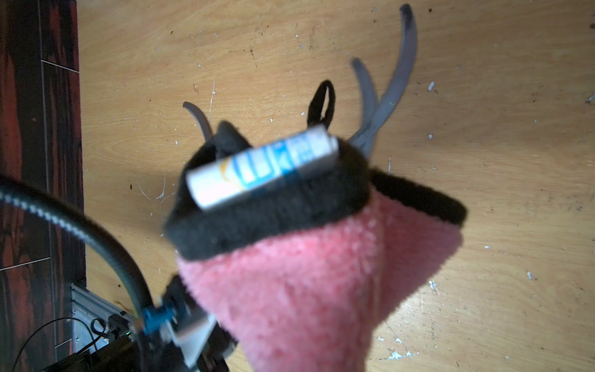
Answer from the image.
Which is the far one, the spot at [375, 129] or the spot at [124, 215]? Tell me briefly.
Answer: The spot at [124, 215] sits farther back.
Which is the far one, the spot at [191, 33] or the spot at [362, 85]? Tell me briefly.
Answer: The spot at [191, 33] sits farther back.
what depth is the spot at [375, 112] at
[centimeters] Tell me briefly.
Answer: I'd say 22.5 cm.
